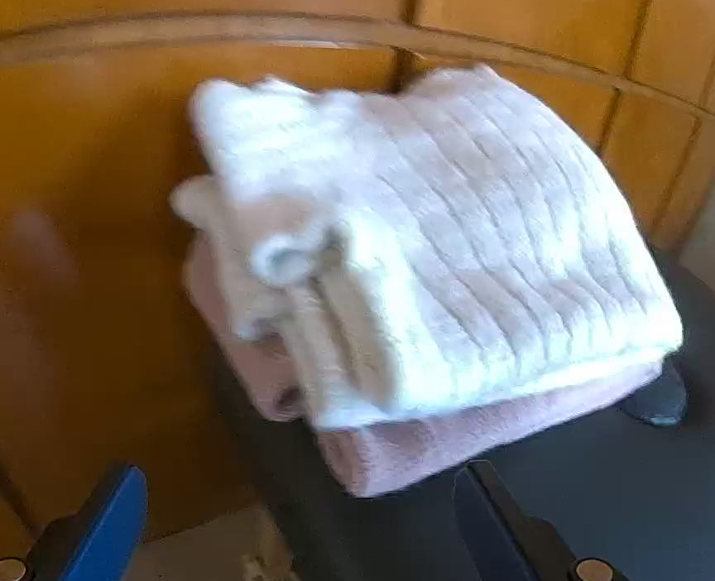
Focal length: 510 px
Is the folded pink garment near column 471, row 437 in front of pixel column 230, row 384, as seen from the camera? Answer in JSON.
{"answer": true}

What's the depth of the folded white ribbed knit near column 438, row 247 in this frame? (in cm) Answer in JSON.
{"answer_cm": 23.3}

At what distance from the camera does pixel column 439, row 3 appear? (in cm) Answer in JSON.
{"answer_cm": 36.4}

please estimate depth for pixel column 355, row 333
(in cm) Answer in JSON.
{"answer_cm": 20.0}

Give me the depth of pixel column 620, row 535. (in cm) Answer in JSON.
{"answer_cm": 23.0}

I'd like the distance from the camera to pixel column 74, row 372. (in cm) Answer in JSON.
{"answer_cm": 37.9}

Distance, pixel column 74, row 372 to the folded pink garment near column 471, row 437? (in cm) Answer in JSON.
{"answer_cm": 33.2}

